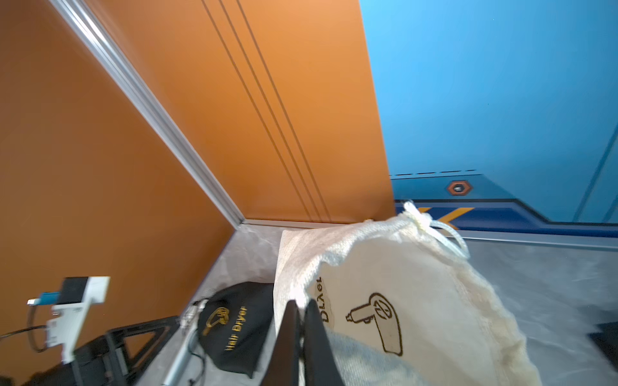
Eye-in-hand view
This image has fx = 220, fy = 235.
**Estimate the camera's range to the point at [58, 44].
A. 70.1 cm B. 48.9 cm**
B. 48.9 cm

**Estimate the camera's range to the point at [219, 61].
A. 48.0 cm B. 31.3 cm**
A. 48.0 cm

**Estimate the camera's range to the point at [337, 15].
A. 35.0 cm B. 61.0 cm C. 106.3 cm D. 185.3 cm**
A. 35.0 cm

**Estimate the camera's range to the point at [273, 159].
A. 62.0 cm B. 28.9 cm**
A. 62.0 cm

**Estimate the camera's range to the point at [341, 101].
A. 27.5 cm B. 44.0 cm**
B. 44.0 cm

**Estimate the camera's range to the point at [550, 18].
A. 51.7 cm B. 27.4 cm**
B. 27.4 cm

